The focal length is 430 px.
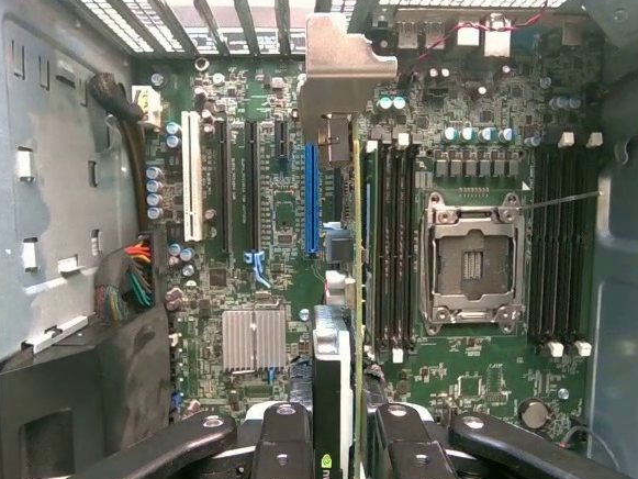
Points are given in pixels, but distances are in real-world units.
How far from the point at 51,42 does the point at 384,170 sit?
0.205 metres

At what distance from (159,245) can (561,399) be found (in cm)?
31.6

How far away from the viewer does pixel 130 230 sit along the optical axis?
0.288 meters

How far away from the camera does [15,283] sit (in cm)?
17.2

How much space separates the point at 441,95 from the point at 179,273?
222 mm

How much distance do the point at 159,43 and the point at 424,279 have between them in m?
0.234

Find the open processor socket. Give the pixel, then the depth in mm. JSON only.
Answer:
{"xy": [473, 264], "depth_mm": 312}

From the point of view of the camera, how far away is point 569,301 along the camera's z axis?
319 mm

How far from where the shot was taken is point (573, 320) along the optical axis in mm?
317

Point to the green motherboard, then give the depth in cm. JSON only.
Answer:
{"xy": [276, 208], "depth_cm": 30.5}

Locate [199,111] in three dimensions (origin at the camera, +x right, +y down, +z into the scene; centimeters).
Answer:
(-8.3, -8.8, 29.8)

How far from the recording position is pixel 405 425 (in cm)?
9.9

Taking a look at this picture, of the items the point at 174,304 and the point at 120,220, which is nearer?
the point at 120,220

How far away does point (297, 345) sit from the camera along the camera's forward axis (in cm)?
31.2

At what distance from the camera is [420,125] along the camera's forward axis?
0.304 meters

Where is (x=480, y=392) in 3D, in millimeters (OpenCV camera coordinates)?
(121, 115, 322)

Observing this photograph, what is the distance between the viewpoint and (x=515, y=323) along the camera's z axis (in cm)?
31.8

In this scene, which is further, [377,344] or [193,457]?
[377,344]
